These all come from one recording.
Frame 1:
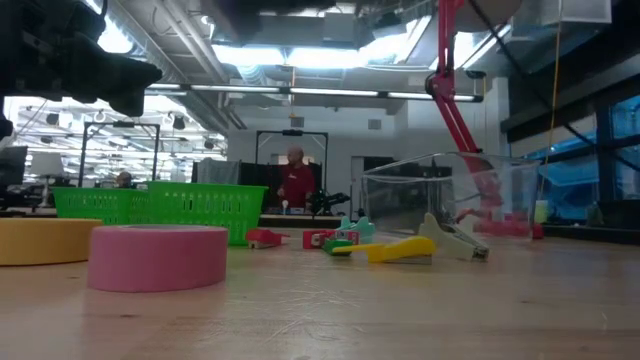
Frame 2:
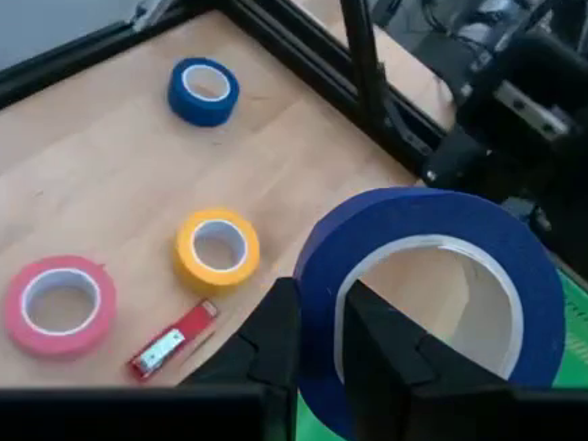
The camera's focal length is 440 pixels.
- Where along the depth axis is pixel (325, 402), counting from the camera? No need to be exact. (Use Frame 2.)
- 10 cm
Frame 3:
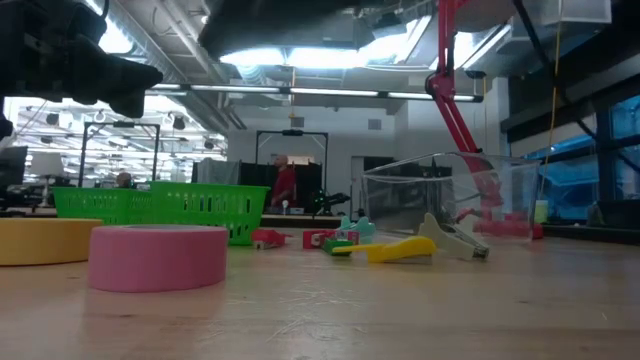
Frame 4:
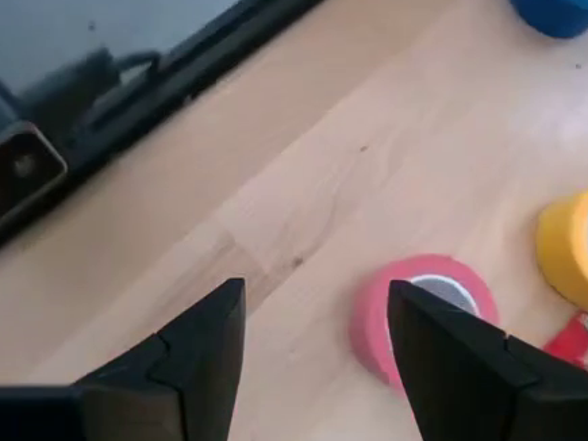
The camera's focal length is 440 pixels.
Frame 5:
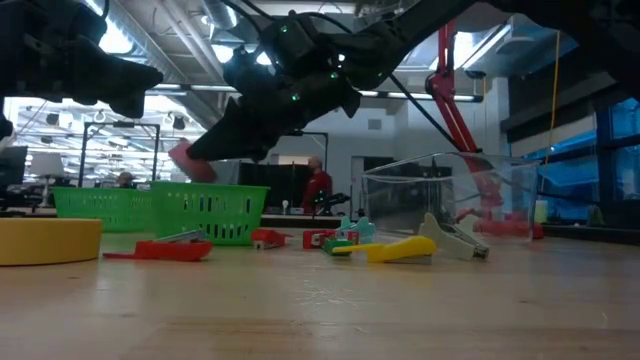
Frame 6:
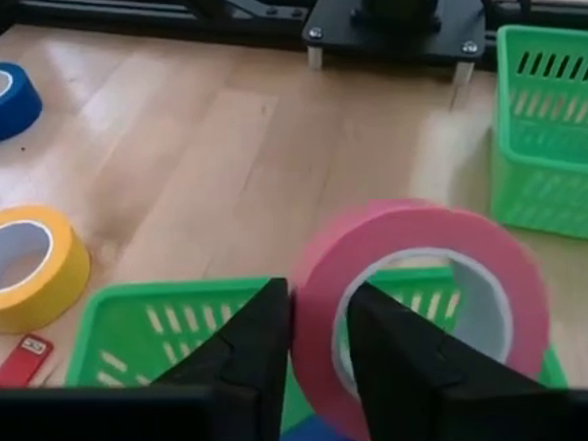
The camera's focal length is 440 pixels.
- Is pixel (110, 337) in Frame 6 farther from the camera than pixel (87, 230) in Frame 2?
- no
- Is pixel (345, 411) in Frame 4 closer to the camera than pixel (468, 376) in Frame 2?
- no
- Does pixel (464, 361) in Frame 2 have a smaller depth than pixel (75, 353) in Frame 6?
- yes
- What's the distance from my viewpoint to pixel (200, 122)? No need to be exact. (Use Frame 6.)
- 30 cm
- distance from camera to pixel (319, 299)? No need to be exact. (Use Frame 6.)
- 10 cm
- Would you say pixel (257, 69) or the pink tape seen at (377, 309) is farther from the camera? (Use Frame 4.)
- pixel (257, 69)
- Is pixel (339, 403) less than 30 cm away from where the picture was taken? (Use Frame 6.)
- yes
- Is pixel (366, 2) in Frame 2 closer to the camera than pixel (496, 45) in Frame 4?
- no
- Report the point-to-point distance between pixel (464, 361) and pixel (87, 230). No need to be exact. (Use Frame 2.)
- 30 cm
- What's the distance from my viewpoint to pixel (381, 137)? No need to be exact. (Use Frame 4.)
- 23 cm
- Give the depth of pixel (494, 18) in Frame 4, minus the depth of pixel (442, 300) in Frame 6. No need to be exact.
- 11 cm
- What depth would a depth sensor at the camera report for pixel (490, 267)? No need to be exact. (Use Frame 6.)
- 11 cm
